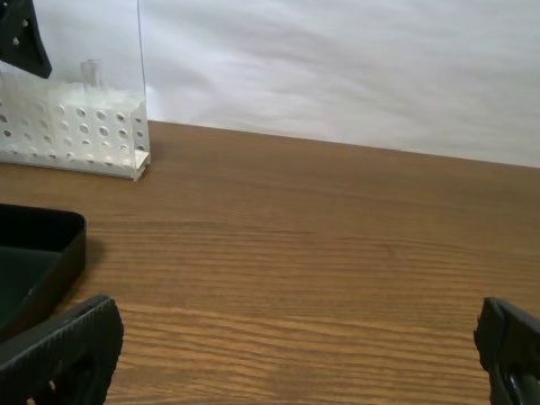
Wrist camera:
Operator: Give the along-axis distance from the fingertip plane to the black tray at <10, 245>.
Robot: ~19.3 centimetres
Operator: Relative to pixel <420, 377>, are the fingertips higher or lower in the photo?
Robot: Higher
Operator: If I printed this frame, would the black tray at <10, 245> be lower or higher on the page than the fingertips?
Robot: Higher
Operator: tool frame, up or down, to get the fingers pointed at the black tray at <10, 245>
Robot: Down
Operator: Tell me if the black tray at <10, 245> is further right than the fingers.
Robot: No
